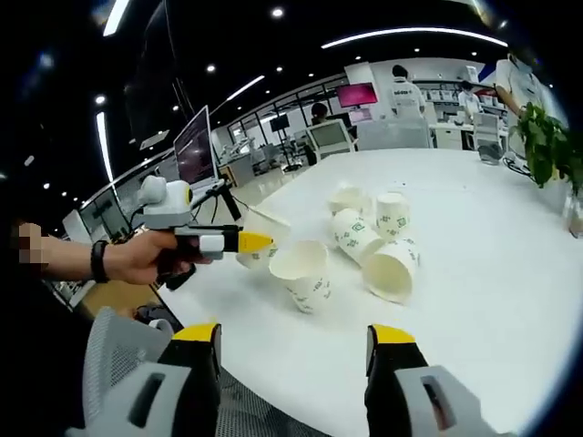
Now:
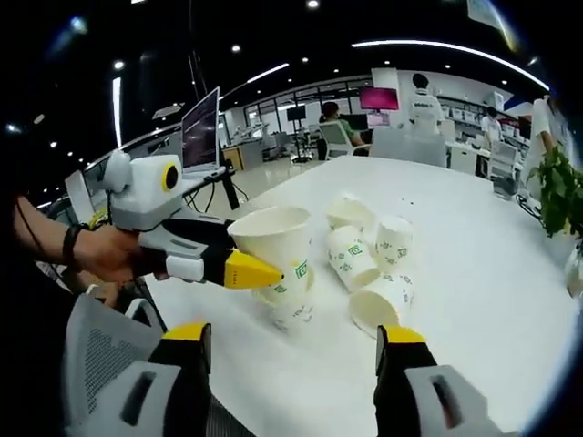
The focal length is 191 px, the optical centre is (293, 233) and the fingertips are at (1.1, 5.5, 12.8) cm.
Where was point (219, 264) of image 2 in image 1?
[234, 239]
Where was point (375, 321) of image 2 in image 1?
[389, 284]
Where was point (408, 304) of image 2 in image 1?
[416, 261]
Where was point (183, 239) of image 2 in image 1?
[206, 229]
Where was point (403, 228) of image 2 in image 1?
[399, 199]
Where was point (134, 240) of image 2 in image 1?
[170, 234]
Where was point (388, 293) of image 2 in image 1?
[396, 253]
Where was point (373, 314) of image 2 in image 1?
[386, 277]
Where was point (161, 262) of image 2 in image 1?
[192, 246]
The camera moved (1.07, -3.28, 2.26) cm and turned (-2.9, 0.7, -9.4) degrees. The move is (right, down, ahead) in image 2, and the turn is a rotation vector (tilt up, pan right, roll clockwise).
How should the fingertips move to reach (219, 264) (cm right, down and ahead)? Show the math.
Match in image 1: (234, 239)
Lens distortion: small
Without the rotation = (234, 239) rotated by (2.9, -0.7, 9.4) degrees = (232, 219)
Parallax in y = 219 − 264 = -45 px
Pixels from centre = 219 − 233 = -14 px
Depth = (focal length × move down − pixels from centre × move ahead) / parallax = (191 × (-3.28) − (-14) × 2.26) / (-45) = (-626.48 − (-31.64)) / (-45) = -594.84 / (-45) = 13.2 cm
Right of the camera ≈ -5.4 cm
Down from the camera ≈ 2.3 cm
Offset = (right, down, depth) − fingertips = (-5.4, 2.3, 13.2) − (1.1, 5.5, 12.8) = (-6.5, -3.2, 0.4) cm
Is that point where the fingertips would close? no
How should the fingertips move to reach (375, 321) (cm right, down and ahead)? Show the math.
Match in image 1: (389, 284)
Lens distortion: too large to triangulate
Depth ≈ 19.5 cm
Right of the camera ≈ 9.8 cm
Down from the camera ≈ 10.5 cm
Offset = (right, down, depth) − fingertips = (9.8, 10.5, 19.5) − (1.1, 5.5, 12.8) = (8.7, 5.0, 6.7) cm
Is that point where the fingertips would close? no
